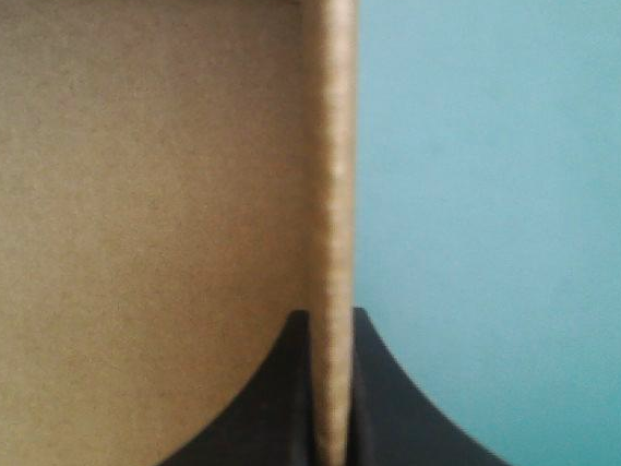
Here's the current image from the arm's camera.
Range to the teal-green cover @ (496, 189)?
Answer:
26.9 centimeters
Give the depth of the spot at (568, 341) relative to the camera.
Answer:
26.9 centimeters
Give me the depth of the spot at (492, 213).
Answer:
26.9 centimeters
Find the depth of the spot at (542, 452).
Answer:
26.5 centimeters
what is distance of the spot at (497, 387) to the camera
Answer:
26.5 centimeters
